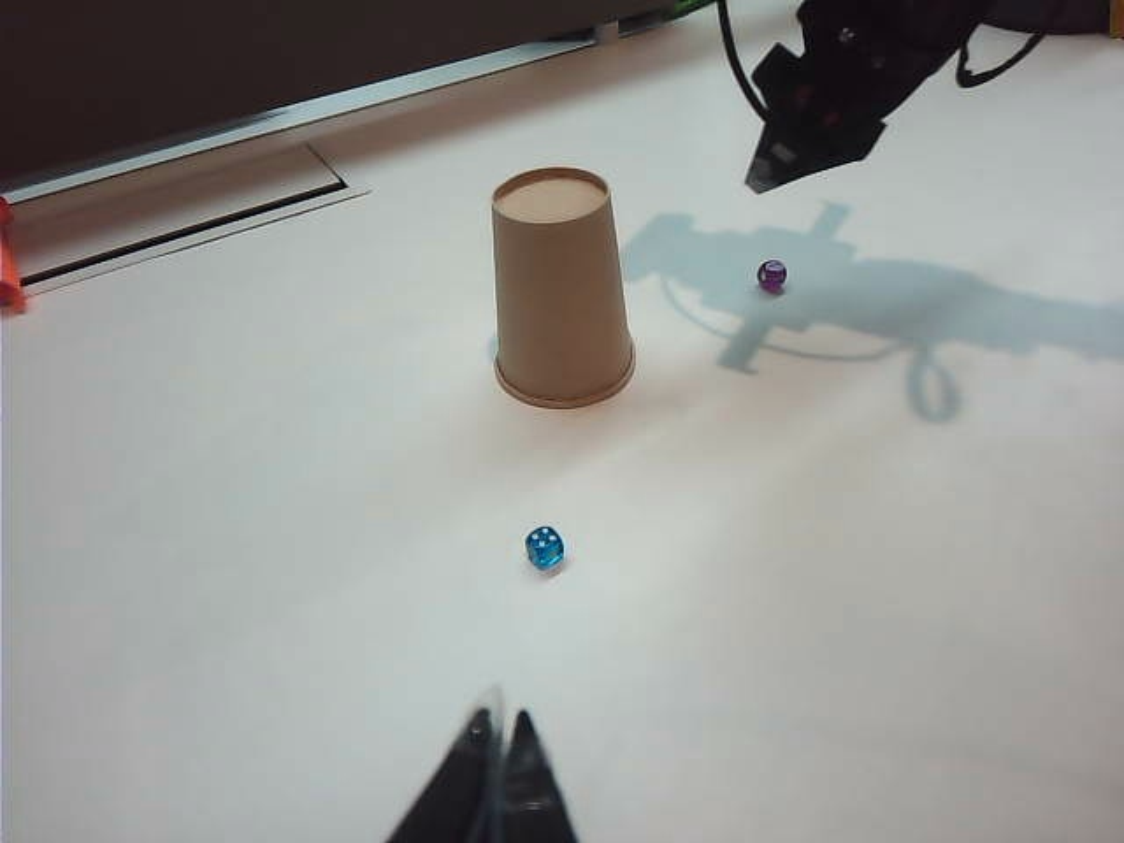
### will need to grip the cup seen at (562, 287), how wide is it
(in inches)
Looks like 2.3 inches.

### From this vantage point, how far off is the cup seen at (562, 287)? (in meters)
Approximately 0.349 meters.

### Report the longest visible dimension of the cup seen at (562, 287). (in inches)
Roughly 4.4 inches.

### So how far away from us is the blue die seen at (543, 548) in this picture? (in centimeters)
31.1 centimeters, roughly.

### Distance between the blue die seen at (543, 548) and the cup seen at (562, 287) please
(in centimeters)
Somewhere around 11.5 centimeters.

